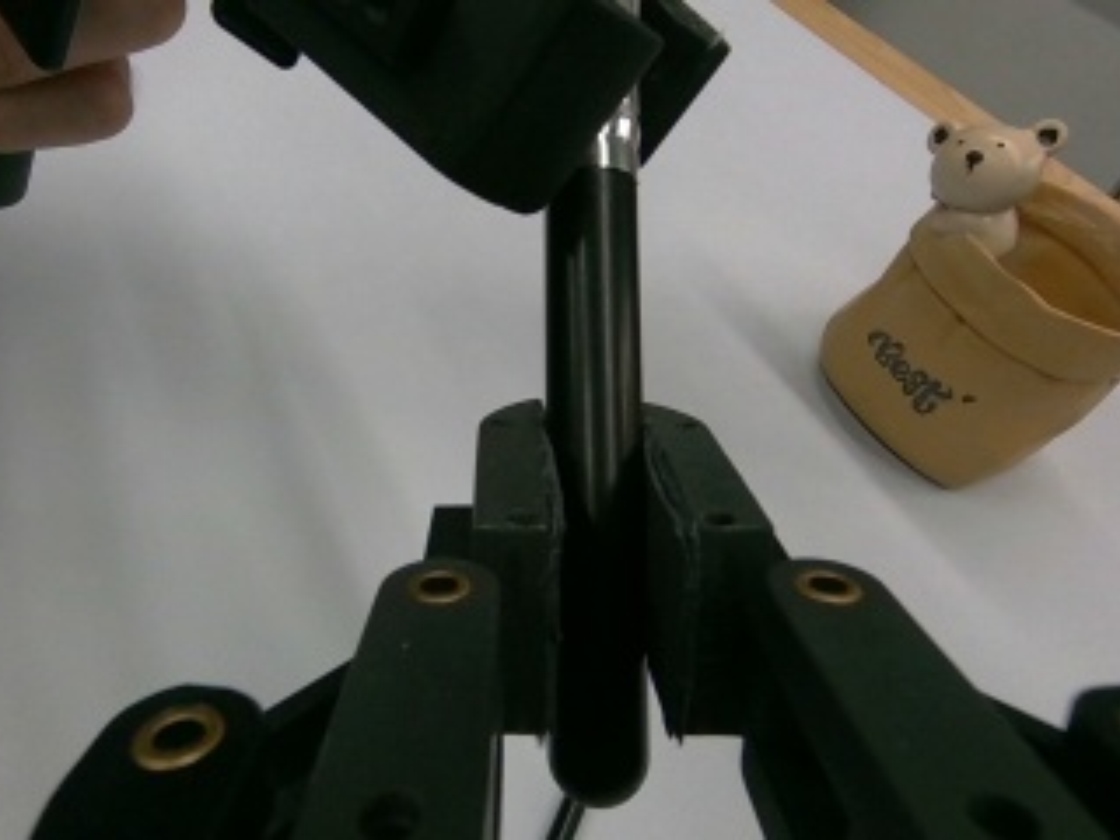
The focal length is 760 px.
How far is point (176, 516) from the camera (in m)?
0.213
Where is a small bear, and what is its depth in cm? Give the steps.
Position in the image: (988, 155)
Opposite edges: (997, 124), (997, 253)
Size in the image = 253 − 124 = 129 px
Real size ≈ 3.6 cm
Distance from the camera = focal length × real size / size in the image = 760 × 3.6 / 129 = 21.2 cm
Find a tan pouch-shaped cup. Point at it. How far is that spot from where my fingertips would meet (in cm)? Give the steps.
Where the fingertips would meet: at (579, 464), depth ≈ 11.2 cm
Tan pouch-shaped cup: at (981, 344), depth ≈ 22.3 cm
Forward = object depth − fingertip depth = 22.3 − 11.2 = 11.1 cm
Right of the fingertips ≈ 12.8 cm
Down from the fingertips ≈ -2.9 cm
Straight-line distance = √(forward² + right² + down²) = √(11.1² + 12.8² + (-2.9)²) = 17.2 cm
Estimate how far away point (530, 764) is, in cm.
18.6
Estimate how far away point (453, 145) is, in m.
0.077
